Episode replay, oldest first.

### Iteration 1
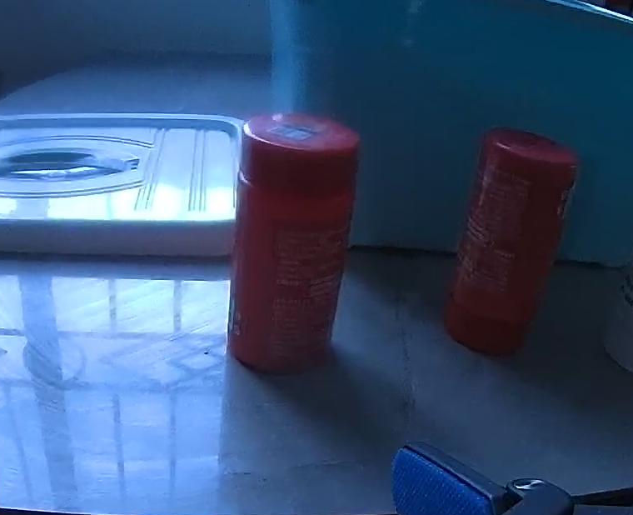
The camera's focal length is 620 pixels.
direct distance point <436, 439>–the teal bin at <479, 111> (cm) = 19
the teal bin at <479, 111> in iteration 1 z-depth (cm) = 35
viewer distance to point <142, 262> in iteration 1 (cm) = 36

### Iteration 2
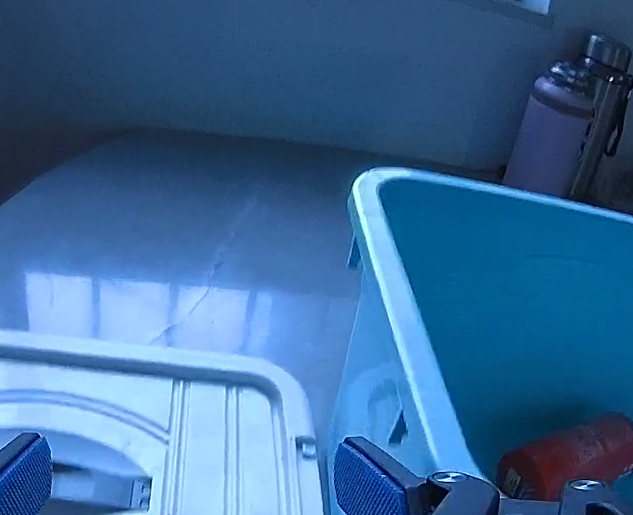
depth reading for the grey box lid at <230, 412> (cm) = 38
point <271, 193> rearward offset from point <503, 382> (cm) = 28

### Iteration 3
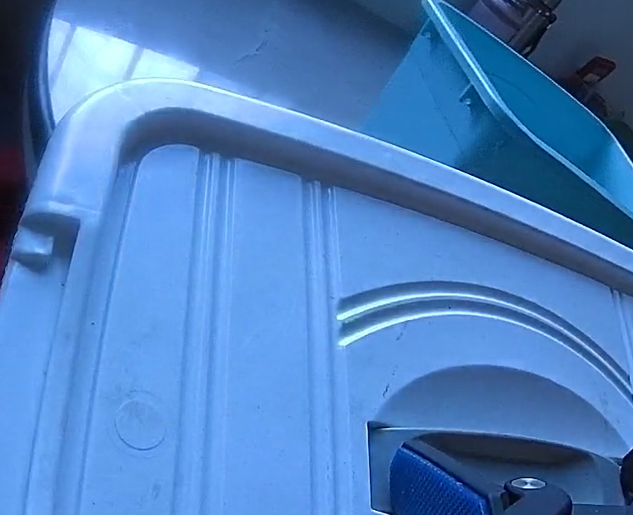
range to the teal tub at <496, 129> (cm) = 43
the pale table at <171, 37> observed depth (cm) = 56

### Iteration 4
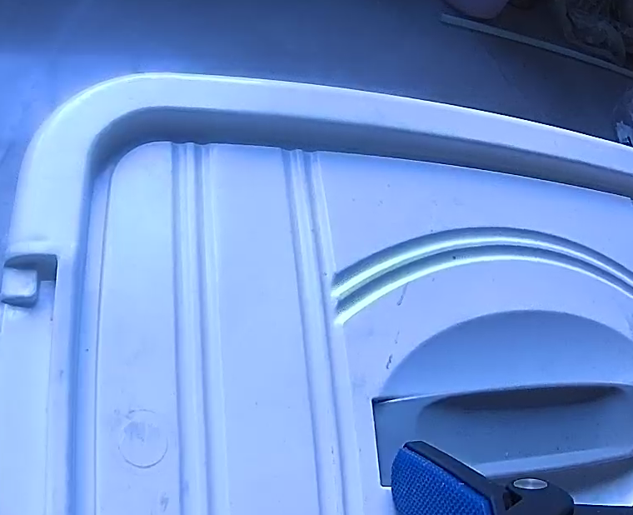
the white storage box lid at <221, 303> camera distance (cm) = 15
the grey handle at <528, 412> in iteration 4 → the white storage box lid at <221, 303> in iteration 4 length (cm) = 9
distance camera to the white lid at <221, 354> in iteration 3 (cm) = 14
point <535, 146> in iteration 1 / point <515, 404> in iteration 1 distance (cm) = 12
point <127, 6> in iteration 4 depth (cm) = 44
